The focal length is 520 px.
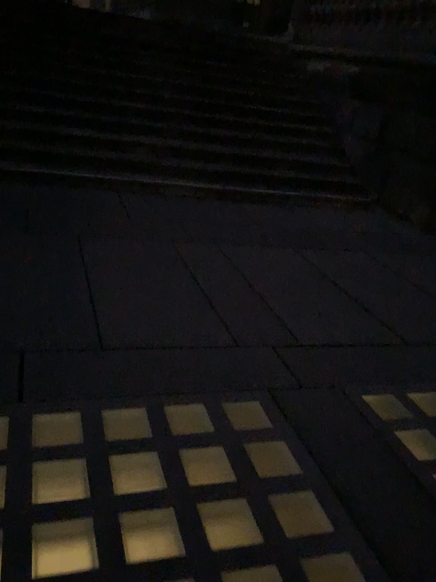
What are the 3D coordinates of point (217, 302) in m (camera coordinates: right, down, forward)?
(-0.01, 0.07, 3.31)

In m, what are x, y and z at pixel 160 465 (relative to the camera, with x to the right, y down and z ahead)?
(-0.22, 0.65, 1.96)

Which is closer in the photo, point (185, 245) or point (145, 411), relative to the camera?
point (145, 411)

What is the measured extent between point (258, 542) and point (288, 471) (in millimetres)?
361

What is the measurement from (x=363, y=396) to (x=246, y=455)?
32.0 inches

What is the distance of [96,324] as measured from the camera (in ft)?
9.15

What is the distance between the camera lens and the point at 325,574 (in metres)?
1.66

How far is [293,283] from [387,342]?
863mm

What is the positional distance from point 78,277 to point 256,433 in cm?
163

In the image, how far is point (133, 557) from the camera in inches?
62.7

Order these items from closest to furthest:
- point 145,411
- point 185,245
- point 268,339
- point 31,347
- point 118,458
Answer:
point 118,458, point 145,411, point 31,347, point 268,339, point 185,245

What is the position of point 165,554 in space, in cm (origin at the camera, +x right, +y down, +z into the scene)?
(-16, 81, 162)

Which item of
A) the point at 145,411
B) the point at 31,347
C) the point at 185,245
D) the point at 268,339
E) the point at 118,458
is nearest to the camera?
the point at 118,458

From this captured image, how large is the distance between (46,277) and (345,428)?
1.96 metres

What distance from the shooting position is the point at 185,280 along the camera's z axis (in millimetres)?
3536

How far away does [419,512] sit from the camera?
1963 millimetres

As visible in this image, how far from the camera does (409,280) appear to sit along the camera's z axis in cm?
432

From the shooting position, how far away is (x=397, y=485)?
208cm

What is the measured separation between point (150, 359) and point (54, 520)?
1.02 meters

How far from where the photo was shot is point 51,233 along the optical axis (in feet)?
12.8

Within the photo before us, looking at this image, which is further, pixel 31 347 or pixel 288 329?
pixel 288 329

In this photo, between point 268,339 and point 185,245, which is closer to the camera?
point 268,339

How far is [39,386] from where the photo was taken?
7.36 ft
